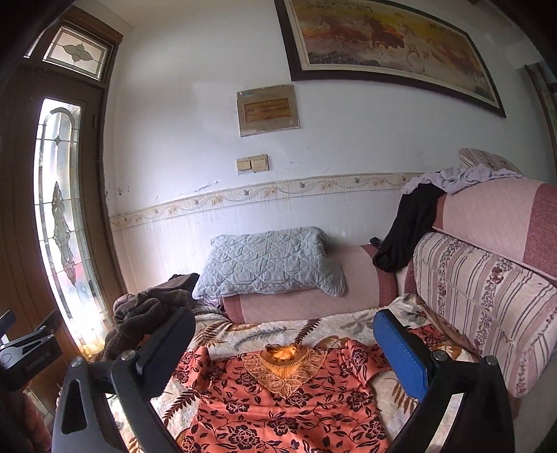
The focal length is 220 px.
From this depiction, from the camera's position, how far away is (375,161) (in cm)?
107.4

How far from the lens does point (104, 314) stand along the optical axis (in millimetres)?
941

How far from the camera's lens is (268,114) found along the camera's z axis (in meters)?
1.07

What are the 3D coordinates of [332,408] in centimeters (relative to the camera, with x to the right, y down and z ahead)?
(13.6, 45.1, 38.0)

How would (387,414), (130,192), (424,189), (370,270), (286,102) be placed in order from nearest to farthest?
(387,414) < (424,189) < (370,270) < (286,102) < (130,192)

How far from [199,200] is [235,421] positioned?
1078 millimetres

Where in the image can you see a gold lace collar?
(282, 383)

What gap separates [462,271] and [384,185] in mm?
700

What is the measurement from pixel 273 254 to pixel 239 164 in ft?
1.76

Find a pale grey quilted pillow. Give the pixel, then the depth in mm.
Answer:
(271, 261), 892 mm

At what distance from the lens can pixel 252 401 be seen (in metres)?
0.44

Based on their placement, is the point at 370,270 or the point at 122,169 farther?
the point at 122,169

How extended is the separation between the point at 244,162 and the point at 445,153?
1282 millimetres

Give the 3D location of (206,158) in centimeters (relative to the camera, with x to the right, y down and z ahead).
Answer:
(-40.8, -38.8, 112.8)

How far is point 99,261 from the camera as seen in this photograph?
3.302 ft

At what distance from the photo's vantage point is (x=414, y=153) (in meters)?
1.05

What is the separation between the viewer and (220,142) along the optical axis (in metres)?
1.11

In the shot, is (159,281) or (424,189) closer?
(424,189)

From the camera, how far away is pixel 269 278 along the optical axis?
0.84 metres
